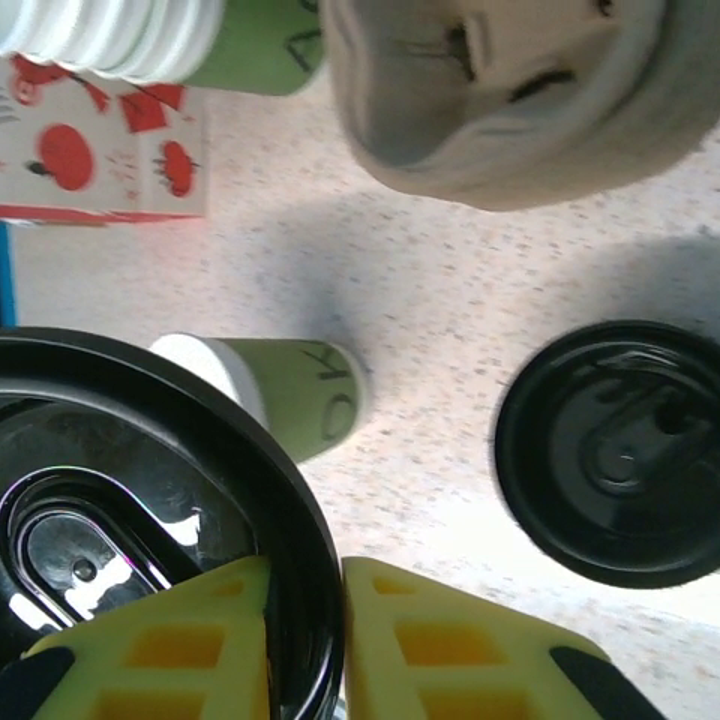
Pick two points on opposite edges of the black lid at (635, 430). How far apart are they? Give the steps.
Actual size ~ 8.8 cm
Opposite edges: (635, 321), (635, 587)
Size in pixels = 587 - 321 = 266 px
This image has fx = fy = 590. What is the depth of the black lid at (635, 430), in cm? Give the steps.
Depth = focal length * actual size / size in pixels = 590 * 8.8 / 266 = 19.5 cm
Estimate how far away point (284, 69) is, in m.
0.314
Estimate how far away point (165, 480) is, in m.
0.101
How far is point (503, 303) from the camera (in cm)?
28.1
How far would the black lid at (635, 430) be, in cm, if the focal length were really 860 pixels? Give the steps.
Depth = focal length * actual size / size in pixels = 860 * 8.8 / 266 = 28.5 cm
